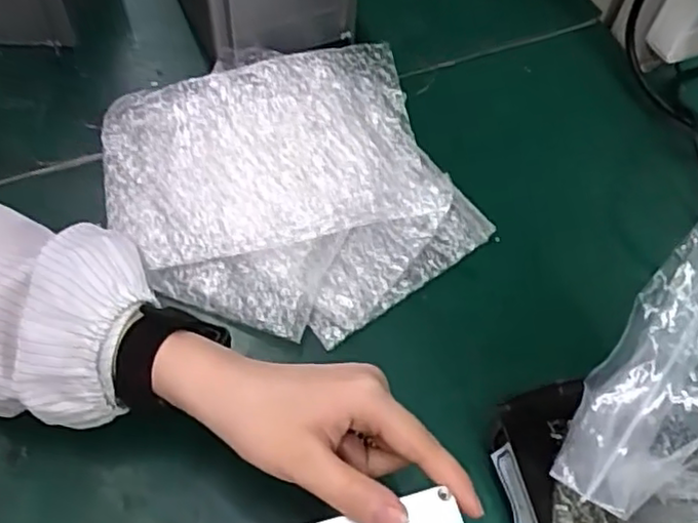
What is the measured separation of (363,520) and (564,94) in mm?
402

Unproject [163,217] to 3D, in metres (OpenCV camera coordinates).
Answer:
(-0.126, -0.030, 0.465)

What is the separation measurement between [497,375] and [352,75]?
0.796 ft

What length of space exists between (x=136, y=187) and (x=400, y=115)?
7.73 inches

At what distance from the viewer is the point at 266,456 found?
31.2cm

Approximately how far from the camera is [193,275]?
455mm

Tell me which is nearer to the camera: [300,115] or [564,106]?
[300,115]

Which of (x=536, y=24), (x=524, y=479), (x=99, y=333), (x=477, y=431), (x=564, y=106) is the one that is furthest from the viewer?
(x=536, y=24)

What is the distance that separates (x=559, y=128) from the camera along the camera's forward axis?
0.550m

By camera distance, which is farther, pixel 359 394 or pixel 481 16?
pixel 481 16

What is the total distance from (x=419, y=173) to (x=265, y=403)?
9.12 inches

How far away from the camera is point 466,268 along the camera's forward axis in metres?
0.485

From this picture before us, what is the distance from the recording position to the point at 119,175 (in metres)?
0.474

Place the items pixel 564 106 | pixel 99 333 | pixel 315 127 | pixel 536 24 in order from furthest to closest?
pixel 536 24, pixel 564 106, pixel 315 127, pixel 99 333

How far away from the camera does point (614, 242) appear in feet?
1.675

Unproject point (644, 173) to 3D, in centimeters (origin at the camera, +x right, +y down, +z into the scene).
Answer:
(23.2, -6.9, 53.6)

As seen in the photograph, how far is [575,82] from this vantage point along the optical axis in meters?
0.565

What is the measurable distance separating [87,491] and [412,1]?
47.1 cm

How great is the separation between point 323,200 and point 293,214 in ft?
0.079

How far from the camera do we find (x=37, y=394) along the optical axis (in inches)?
13.63

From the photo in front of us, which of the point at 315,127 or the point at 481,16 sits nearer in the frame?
the point at 315,127

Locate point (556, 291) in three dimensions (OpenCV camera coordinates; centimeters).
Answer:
(15.0, 2.2, 49.4)

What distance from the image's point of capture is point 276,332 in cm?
44.1
